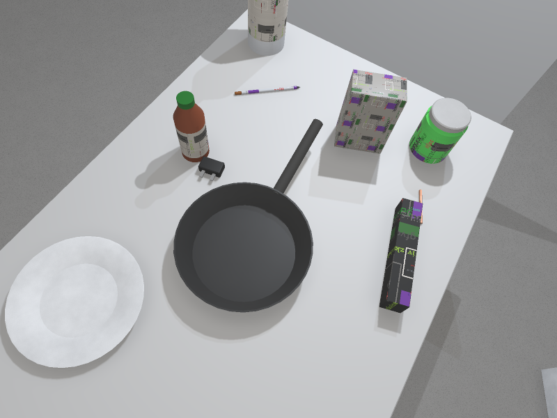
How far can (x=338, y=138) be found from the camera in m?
0.837

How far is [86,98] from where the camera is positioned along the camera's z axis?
172.3 cm

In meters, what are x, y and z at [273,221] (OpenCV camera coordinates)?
(-0.009, 0.023, 0.771)

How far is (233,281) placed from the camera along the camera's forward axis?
713 mm

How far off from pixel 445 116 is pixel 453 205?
0.178 meters

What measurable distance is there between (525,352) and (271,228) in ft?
3.700

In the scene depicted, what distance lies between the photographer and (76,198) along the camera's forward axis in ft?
2.524

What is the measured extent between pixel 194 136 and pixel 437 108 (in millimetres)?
460

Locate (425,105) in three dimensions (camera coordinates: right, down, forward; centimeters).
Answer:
(33.5, -23.6, 93.1)

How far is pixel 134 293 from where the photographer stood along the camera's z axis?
0.683 meters

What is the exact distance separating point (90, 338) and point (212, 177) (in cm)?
34.9

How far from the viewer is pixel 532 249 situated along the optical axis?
1543 mm

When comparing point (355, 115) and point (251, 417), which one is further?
point (355, 115)

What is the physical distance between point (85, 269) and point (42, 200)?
96.5cm

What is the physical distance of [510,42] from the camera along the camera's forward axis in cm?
98.6

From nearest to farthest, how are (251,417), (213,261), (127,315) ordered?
(251,417) < (127,315) < (213,261)

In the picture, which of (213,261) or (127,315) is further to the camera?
(213,261)

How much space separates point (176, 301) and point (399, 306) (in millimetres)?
376

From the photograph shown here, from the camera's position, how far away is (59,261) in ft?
2.306

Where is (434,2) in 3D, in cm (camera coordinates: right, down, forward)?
(38.6, -51.0, 100.8)

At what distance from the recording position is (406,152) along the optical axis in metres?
0.868

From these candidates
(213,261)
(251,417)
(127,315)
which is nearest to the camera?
(251,417)
